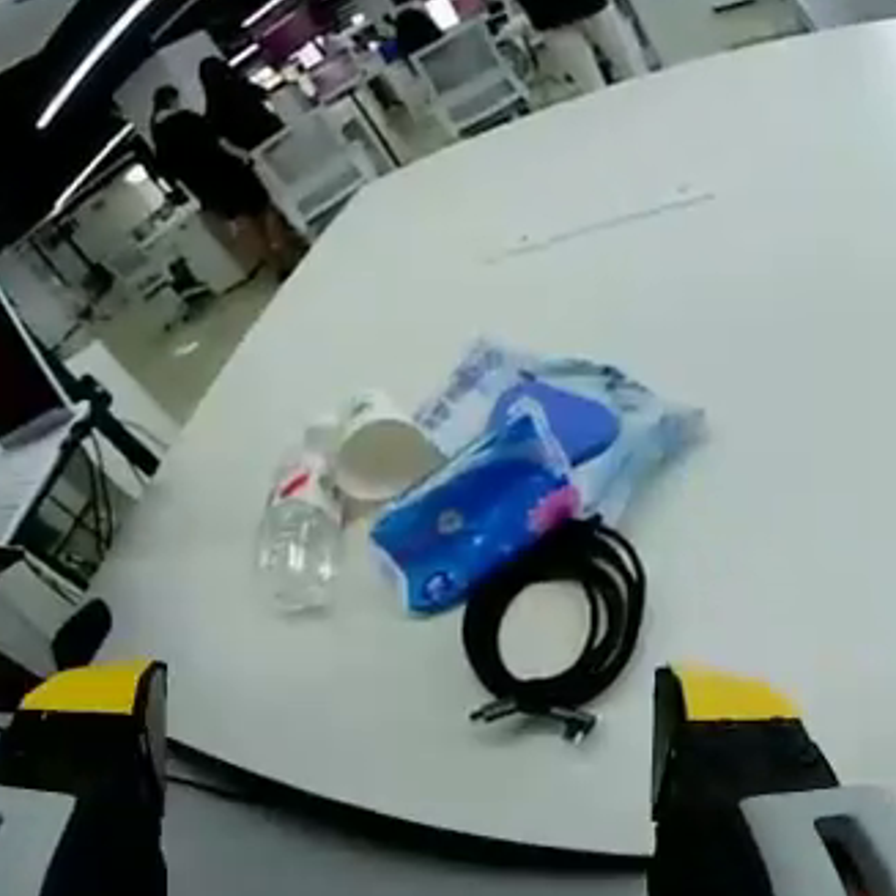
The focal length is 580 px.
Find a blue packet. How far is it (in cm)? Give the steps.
Pixel: (505, 489)
Endpoints: (396, 570), (561, 447)
Apparent span = sqrt((561 - 396)^2 + (570 - 447)^2) = 206 px
Actual span: about 13.5 cm
Depth = focal length * actual span / apparent span = 580 * 13.5 / 206 = 38.0 cm
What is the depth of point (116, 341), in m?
4.996
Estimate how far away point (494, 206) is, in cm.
78.1
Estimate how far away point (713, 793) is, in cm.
5.9
